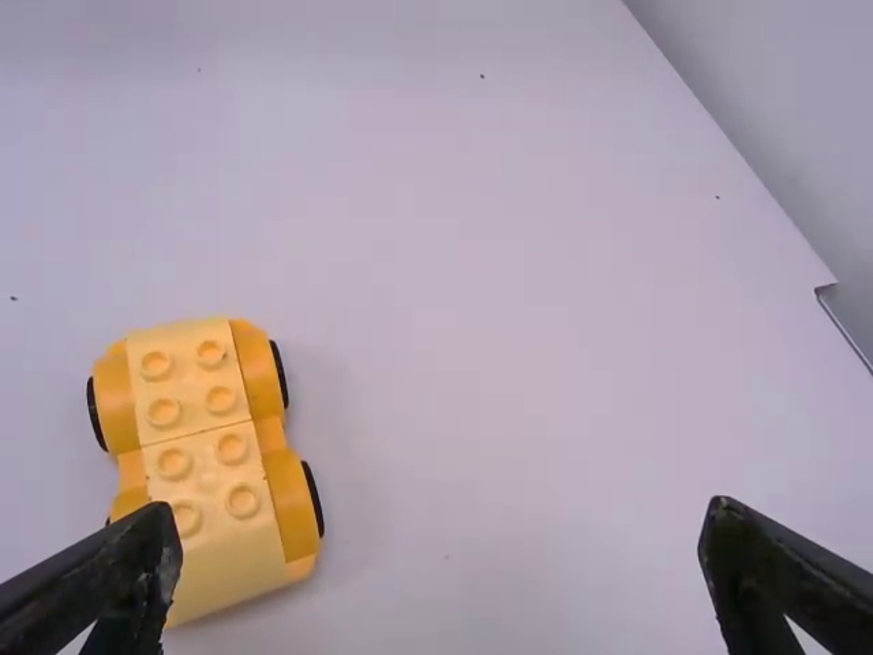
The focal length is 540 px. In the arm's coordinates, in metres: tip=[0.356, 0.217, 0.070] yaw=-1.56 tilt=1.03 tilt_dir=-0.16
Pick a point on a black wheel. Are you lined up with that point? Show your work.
Black wheel: at (89, 395)
Spot straight below the gripper: (361, 595)
Error right in the picture ≈ -0.093 m
Error up in the picture ≈ 0.052 m
Picture right, in the arm's axes = (cos(yaw), sin(yaw)) = (cos(-1.56), sin(-1.56)) = (0.011, -1.000)
Picture up, in the arm's axes = (-sin(yaw), cos(yaw)) = (1.000, 0.011)
Move = error right * picture right + error up * picture up = -0.093 * (0.011, -1.000) + 0.052 * (1.000, 0.011) = (0.051, 0.094) m
New position = tip + move = (0.356, 0.217) + (0.051, 0.094) = (0.407, 0.311) m
Distance to move = sqrt(0.051^2 + 0.094^2) = 0.107 m
Lined up (within 0.02 m)? 0.107 >= 0.02, so no
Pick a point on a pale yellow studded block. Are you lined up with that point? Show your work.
Pale yellow studded block: at (186, 378)
Spot straight below the gripper: (361, 595)
Error right in the picture ≈ -0.063 m
Error up in the picture ≈ 0.055 m
Picture right, in the arm's axes = (cos(yaw), sin(yaw)) = (cos(-1.56), sin(-1.56)) = (0.011, -1.000)
Picture up, in the arm's axes = (-sin(yaw), cos(yaw)) = (1.000, 0.011)
Move = error right * picture right + error up * picture up = -0.063 * (0.011, -1.000) + 0.055 * (1.000, 0.011) = (0.054, 0.064) m
New position = tip + move = (0.356, 0.217) + (0.054, 0.064) = (0.410, 0.281) m
Distance to move = sqrt(0.054^2 + 0.064^2) = 0.084 m
Lined up (within 0.02 m)? 0.084 >= 0.02, so no
